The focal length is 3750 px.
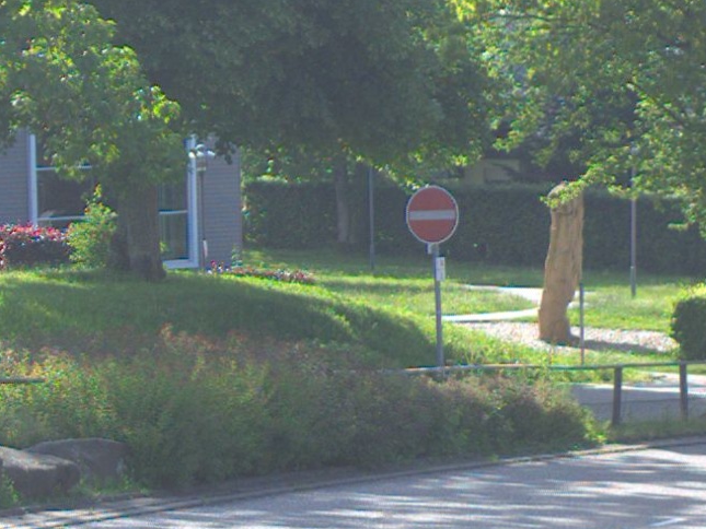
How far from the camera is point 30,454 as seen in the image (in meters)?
27.5

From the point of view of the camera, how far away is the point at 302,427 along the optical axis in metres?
32.0

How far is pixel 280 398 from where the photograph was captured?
3188 cm

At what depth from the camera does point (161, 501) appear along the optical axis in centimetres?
2891

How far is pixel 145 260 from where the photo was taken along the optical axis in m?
61.2

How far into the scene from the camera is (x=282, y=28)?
55.7 metres

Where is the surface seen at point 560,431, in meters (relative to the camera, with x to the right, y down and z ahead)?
(2.15, 1.72, 38.96)

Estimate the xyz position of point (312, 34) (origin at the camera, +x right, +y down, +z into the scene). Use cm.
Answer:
(-64, -359, 5909)

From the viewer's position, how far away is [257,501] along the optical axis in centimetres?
2968

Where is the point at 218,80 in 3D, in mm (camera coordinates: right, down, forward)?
(-1975, -2682, 55044)

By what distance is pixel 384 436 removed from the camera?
3383 cm

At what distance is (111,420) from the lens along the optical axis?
30152mm
